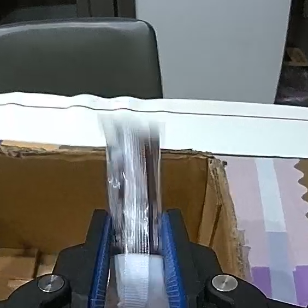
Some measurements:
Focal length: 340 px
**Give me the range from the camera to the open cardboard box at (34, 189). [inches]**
Maybe 10.0 inches.

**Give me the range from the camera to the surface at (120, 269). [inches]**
Maybe 4.2 inches.

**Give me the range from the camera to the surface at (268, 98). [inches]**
Maybe 55.3 inches.

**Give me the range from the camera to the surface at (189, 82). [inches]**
Maybe 55.0 inches.

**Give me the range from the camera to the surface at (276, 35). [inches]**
Maybe 47.7 inches.

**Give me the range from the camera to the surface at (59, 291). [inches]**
Maybe 2.9 inches.

